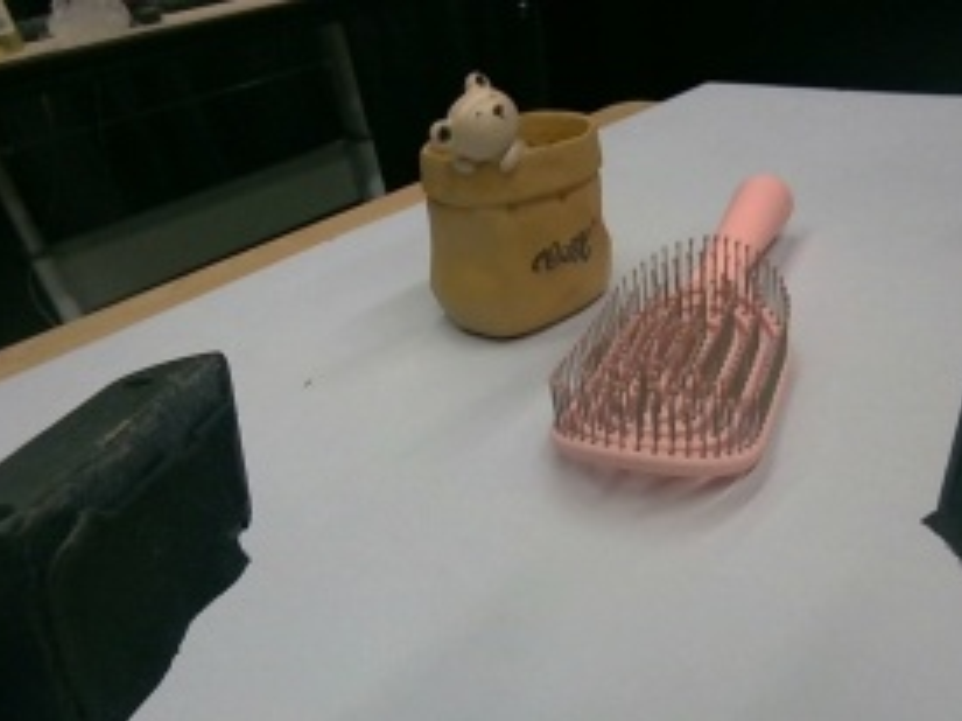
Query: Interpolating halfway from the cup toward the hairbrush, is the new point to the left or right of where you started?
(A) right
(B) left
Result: A
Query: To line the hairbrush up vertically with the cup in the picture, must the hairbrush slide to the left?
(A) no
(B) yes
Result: B
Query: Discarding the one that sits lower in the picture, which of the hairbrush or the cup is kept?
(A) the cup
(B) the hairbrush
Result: A
